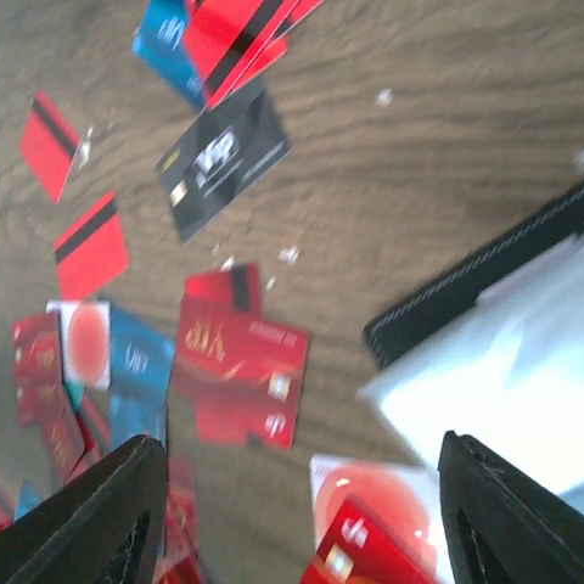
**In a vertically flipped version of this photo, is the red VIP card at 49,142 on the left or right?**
Left

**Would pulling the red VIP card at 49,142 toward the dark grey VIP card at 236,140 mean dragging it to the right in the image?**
Yes

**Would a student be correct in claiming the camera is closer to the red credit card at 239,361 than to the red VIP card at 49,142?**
Yes

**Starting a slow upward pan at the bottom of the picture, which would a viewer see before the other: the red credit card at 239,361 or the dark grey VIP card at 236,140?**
The red credit card

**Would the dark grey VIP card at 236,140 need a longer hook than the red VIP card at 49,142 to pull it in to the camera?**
No

